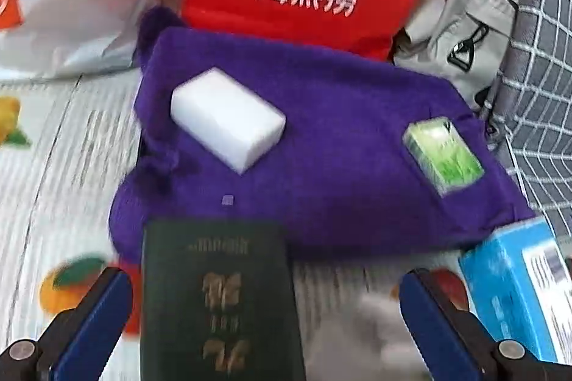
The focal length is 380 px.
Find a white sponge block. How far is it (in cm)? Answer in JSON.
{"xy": [228, 117], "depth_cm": 28.0}
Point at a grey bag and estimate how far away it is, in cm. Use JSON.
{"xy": [457, 28], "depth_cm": 37.4}
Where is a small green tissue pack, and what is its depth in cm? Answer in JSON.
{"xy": [444, 157], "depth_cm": 32.9}
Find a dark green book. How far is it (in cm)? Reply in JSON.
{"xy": [222, 333], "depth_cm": 16.2}
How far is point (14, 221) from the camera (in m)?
0.221
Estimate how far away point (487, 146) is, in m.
0.357
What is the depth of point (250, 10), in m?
0.336
